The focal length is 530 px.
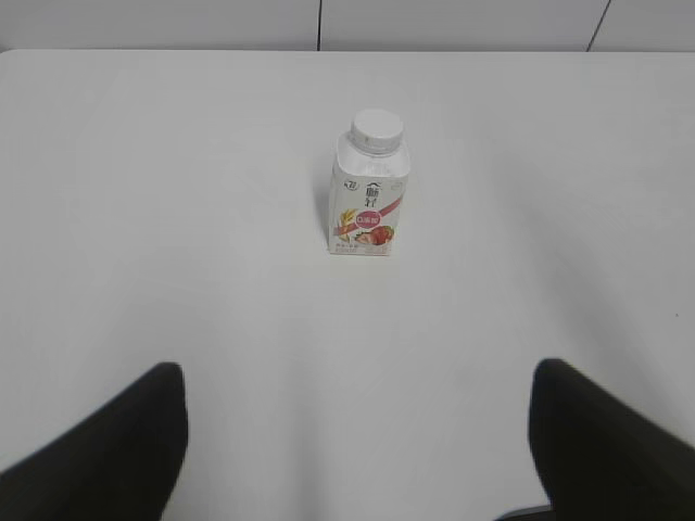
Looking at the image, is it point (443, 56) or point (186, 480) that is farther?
point (443, 56)

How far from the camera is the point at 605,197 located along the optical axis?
550 mm

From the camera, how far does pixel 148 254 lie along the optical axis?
0.448 metres

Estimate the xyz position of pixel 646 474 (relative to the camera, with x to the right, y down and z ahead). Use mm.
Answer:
(43, 34, 78)

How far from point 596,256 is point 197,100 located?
0.446 m

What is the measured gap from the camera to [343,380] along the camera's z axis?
0.386m

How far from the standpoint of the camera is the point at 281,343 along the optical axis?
40.2cm

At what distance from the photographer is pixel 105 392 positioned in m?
0.365

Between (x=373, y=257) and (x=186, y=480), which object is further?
(x=373, y=257)

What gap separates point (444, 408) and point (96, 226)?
32.5 cm

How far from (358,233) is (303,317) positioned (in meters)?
0.083

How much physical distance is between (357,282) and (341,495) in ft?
0.550

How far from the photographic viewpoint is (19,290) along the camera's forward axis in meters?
0.414

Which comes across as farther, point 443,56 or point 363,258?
point 443,56

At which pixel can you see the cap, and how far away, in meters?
(378, 131), 0.393 meters

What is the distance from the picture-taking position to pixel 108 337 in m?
0.393

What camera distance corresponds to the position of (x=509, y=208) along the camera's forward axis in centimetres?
52.6

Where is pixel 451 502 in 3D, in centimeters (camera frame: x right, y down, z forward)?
(6.5, 16.3, 33.7)
